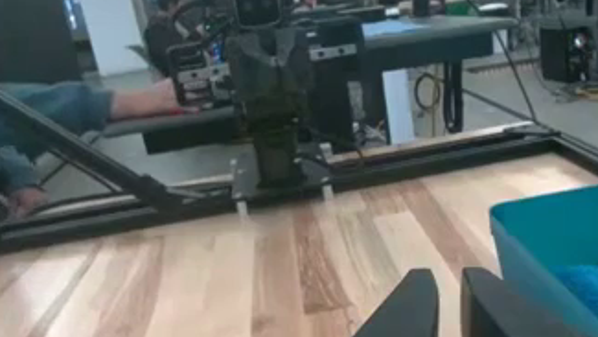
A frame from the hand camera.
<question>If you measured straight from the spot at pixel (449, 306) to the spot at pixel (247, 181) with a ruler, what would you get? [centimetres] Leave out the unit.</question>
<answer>37.4</answer>
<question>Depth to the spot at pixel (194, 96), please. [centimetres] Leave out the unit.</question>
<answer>59.4</answer>
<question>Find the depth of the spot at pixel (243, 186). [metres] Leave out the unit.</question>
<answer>0.753</answer>
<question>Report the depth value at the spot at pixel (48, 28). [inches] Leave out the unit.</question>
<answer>134.0</answer>
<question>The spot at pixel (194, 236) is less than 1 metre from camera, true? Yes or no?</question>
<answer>yes</answer>
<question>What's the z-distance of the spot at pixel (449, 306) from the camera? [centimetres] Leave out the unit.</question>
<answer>44.8</answer>
